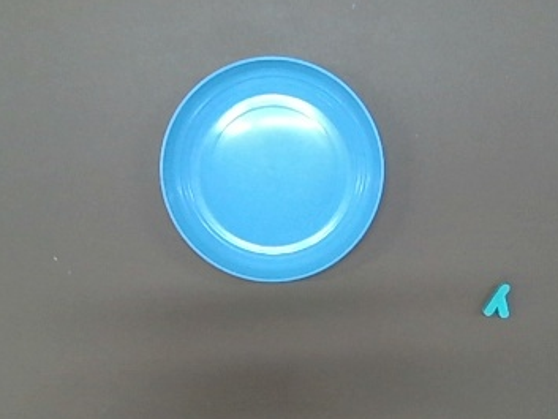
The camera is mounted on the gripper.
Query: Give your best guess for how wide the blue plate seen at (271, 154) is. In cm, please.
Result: about 19.7cm
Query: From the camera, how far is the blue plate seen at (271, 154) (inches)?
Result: about 21.9in
